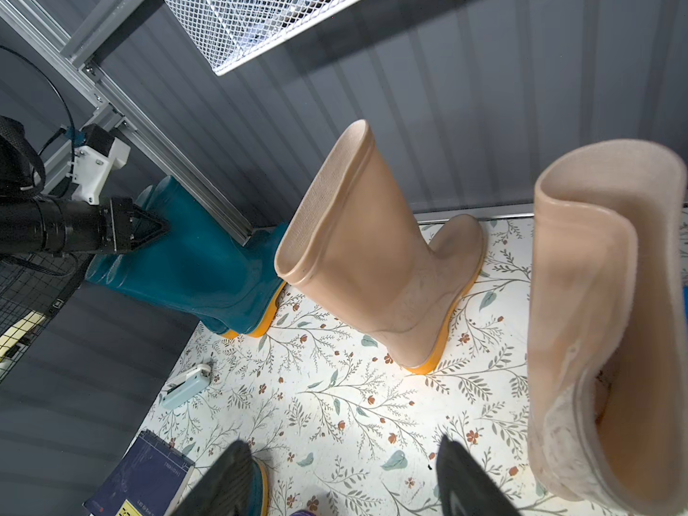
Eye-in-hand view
**Question:** am i left of the beige boot
**Answer:** yes

**Question:** As viewed from the wrist camera, by how much is the beige boot above or below the gripper's line in cm?
**Answer:** up 1.1cm

**Question:** What depth would a depth sensor at the camera report for the beige boot in cm?
**Answer:** 13.7cm

